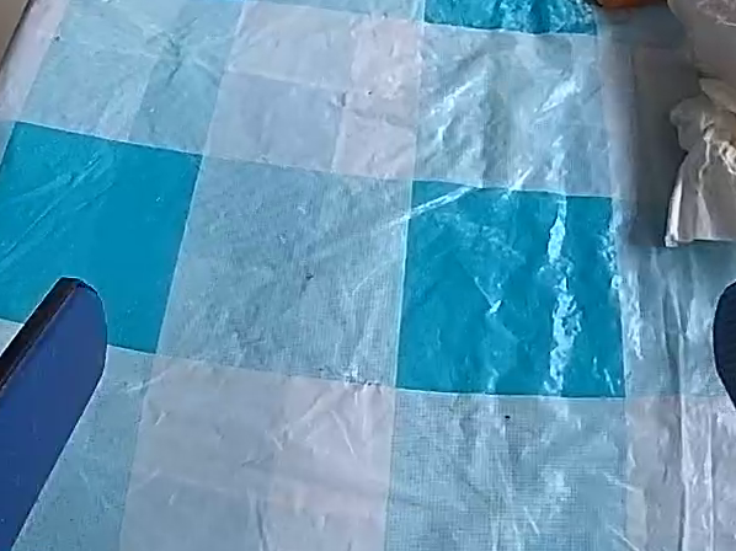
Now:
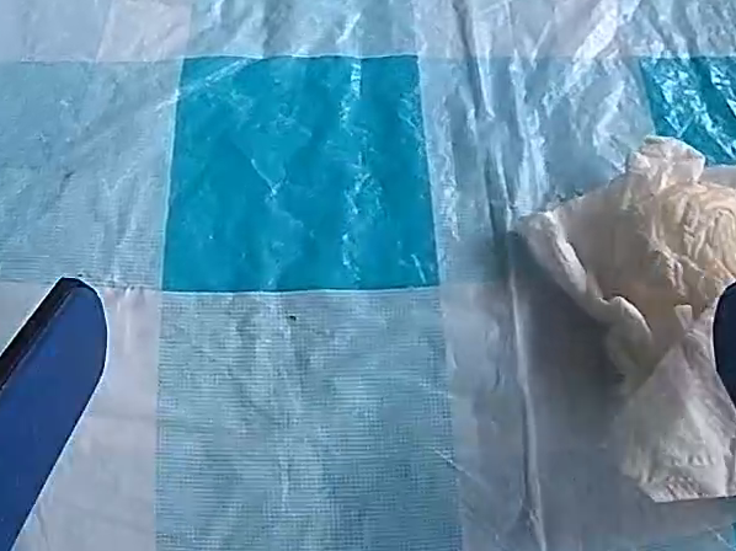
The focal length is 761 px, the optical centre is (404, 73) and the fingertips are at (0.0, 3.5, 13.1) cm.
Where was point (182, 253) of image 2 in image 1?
[414, 357]
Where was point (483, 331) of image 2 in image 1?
[656, 436]
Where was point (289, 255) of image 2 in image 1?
[506, 364]
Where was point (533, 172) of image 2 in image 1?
[701, 307]
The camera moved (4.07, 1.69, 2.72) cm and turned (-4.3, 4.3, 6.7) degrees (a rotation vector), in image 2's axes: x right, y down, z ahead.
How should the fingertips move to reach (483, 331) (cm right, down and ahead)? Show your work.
Same point in image 1: (656, 436)
Lens distortion: too large to triangulate
Depth by eye ~ 14.0 cm
Right of the camera ~ 1.5 cm
Down from the camera ~ 5.0 cm
From the fingertips = (right, down, depth) - fingertips = (1.5, 5.0, 14.0) - (0.0, 3.5, 13.1) = (1.5, 1.5, 0.9) cm
Between the fingers? maybe
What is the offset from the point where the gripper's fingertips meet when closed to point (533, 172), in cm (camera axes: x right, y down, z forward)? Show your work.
Same point in image 1: (701, 307)
Lens distortion: too large to triangulate
Depth by eye ~ 16.1 cm
Right of the camera = (x - centre x) * depth / focal length = (533 - 404) * 16.1 / 761 = 2.7 cm
Down from the camera = (y - centre y) * depth / focal length = (172 - 73) * 16.1 / 761 = 2.1 cm
From the fingertips = (right, down, depth) - fingertips = (2.7, 2.1, 16.1) - (0.0, 3.5, 13.1) = (2.7, -1.4, 3.0) cm
Between the fingers? no
